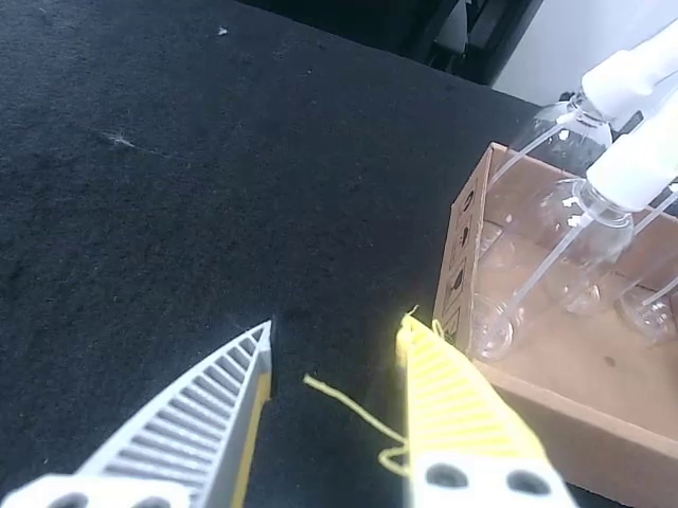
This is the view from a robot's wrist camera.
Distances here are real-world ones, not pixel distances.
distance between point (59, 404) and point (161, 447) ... 129 mm
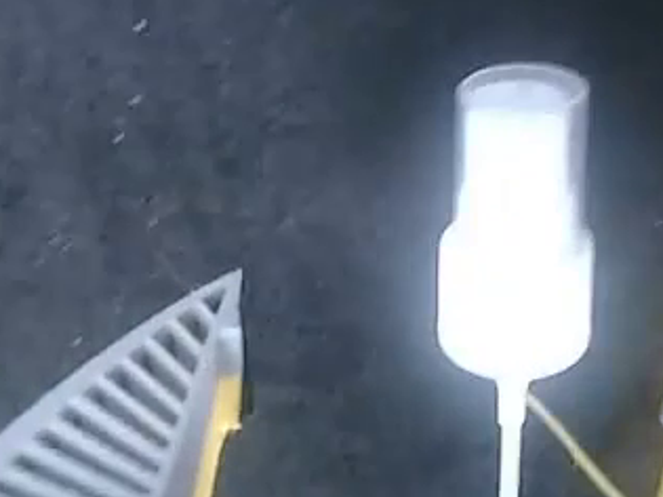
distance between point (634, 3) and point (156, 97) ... 65 mm
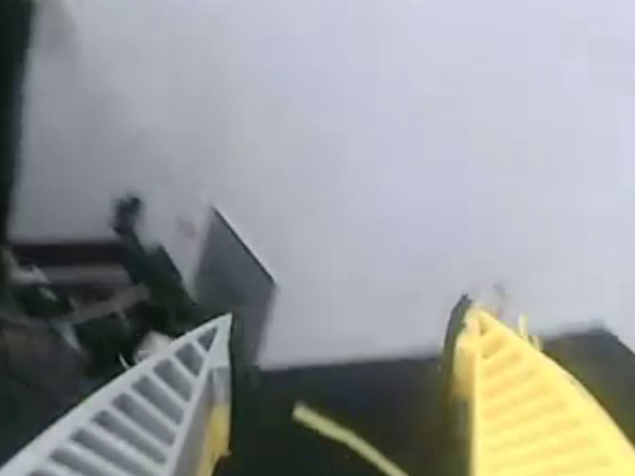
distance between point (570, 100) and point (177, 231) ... 979 mm
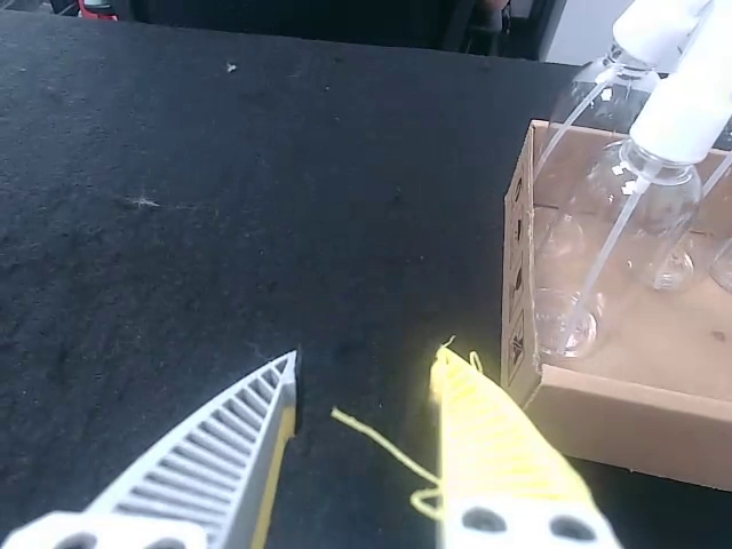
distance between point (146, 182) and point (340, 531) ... 211 mm
